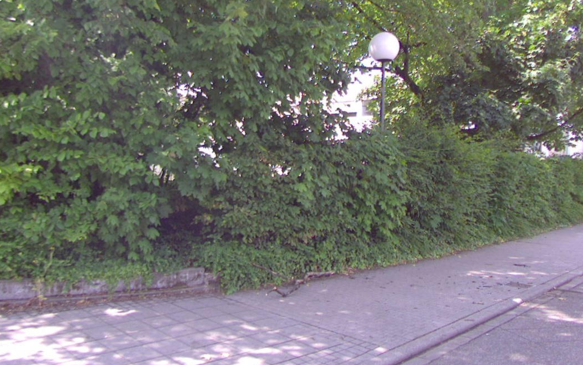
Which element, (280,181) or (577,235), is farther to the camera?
(577,235)

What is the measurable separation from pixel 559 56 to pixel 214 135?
39.9ft

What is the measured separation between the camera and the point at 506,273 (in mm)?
8823

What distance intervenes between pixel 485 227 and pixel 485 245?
2.99 ft

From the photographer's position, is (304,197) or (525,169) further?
(525,169)

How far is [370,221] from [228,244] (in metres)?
2.72

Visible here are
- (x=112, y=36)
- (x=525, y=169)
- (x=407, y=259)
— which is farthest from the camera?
(x=525, y=169)

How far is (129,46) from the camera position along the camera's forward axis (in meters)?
6.28

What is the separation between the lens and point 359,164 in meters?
8.29

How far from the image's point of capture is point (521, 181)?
14.2 meters

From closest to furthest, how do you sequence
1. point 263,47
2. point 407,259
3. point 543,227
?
point 263,47 < point 407,259 < point 543,227

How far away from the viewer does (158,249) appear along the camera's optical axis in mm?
6534

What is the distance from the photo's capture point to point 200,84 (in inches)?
292

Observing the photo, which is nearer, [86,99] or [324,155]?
[86,99]

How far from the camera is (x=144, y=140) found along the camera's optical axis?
6.09 m

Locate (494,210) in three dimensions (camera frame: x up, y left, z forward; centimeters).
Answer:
(-60, -442, 1302)

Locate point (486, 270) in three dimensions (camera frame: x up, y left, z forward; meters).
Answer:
(-1.28, -2.92, 8.96)

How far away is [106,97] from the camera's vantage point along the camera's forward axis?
22.0ft

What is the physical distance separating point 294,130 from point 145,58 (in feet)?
7.60

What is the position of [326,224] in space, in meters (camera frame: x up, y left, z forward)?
(-0.55, -0.46, 7.85)

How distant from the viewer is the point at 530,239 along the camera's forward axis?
1310 cm

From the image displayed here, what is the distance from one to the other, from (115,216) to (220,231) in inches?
57.3

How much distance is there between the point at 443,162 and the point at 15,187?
24.9ft
